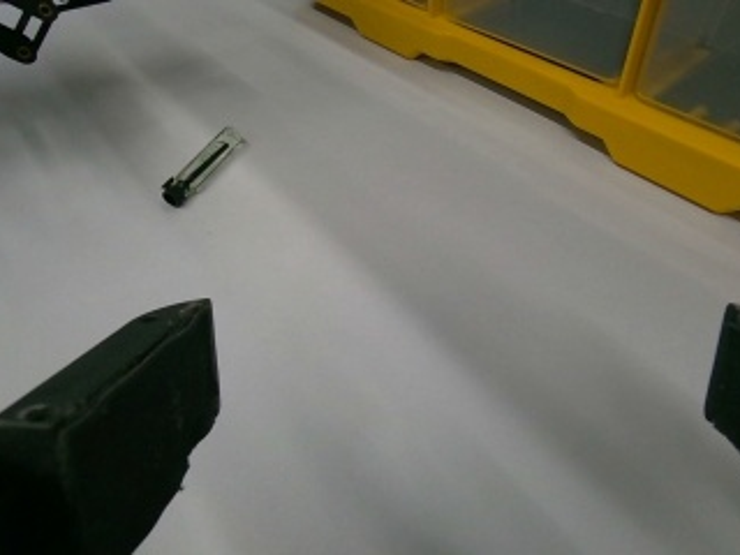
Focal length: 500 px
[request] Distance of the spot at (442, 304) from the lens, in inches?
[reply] 7.1
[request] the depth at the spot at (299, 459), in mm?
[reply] 150
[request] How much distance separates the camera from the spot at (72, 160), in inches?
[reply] 10.6
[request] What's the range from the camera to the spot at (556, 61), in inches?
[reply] 9.2
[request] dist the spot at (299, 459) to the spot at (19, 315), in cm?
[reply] 13.1
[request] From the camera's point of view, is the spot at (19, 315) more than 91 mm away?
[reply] yes
